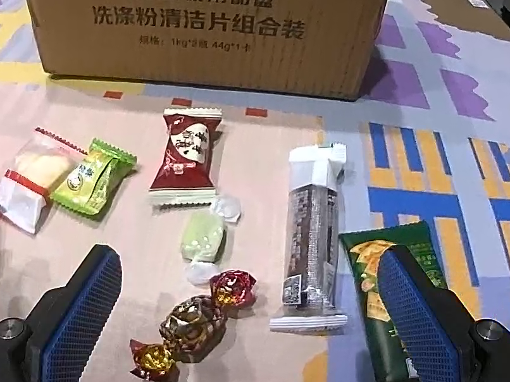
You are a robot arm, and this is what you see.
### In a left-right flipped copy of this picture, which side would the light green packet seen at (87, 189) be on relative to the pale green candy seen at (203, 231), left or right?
right

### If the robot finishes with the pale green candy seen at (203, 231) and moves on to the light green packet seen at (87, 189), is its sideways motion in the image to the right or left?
left

